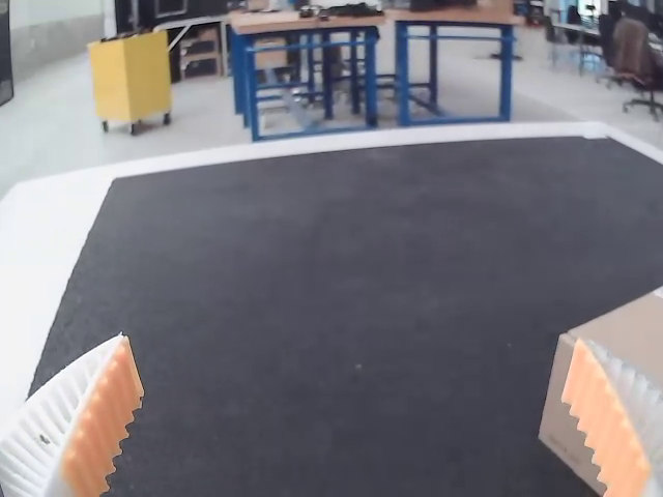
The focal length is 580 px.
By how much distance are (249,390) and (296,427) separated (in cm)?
5.6

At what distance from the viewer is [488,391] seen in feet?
1.361

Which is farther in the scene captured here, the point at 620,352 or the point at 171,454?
the point at 171,454

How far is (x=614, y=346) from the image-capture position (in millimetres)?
305

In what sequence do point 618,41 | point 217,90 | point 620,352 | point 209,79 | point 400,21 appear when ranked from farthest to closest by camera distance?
point 209,79 → point 217,90 → point 618,41 → point 400,21 → point 620,352

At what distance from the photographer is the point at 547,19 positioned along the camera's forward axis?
246.35 inches

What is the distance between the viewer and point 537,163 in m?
0.934

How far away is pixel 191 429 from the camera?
1.249 ft

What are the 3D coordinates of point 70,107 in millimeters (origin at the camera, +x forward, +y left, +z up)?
(5678, 3353, 1776)

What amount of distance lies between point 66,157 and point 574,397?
4.474 metres

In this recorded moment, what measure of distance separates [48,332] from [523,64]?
7.214 metres

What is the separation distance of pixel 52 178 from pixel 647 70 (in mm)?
5413

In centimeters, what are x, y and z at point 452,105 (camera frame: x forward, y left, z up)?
(436.3, -75.3, 122.3)

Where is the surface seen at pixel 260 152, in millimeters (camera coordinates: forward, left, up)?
(1014, 176, 193)

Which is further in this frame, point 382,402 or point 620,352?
point 382,402

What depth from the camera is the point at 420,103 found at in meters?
4.249

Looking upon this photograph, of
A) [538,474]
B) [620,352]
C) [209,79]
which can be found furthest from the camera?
[209,79]

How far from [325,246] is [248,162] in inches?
15.01

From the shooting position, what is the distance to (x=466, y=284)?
565mm

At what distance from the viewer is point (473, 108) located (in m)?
4.246

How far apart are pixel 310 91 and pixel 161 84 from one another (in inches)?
51.36

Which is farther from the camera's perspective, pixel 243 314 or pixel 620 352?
pixel 243 314

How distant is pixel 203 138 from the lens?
4.013 metres
